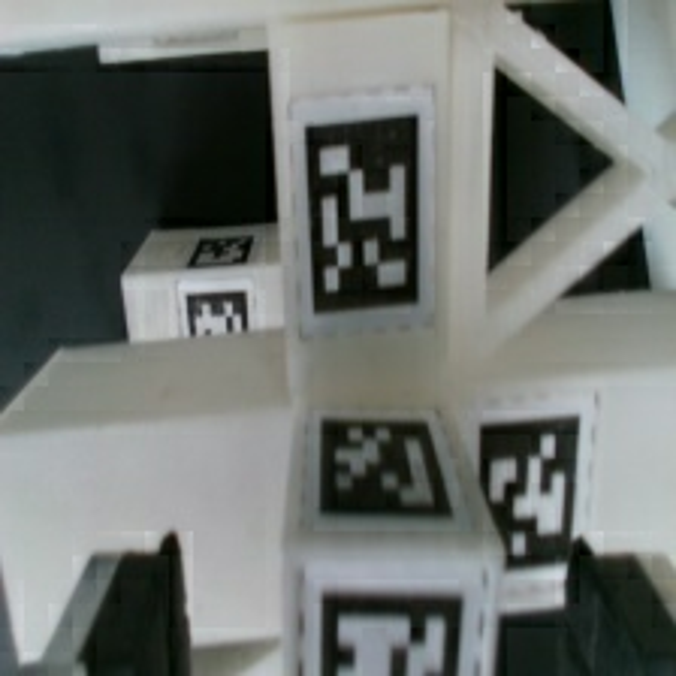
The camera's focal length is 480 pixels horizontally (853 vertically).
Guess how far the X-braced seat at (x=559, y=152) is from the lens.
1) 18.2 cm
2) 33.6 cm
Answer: 1
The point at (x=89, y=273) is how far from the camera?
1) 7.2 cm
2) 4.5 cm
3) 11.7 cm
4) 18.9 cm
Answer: 4
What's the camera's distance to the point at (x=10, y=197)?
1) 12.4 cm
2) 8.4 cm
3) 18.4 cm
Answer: 3
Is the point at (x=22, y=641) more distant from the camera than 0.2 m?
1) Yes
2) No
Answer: 2
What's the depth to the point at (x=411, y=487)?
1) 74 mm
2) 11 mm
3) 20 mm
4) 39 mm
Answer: 1
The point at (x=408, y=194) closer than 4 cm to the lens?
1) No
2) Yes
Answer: 1
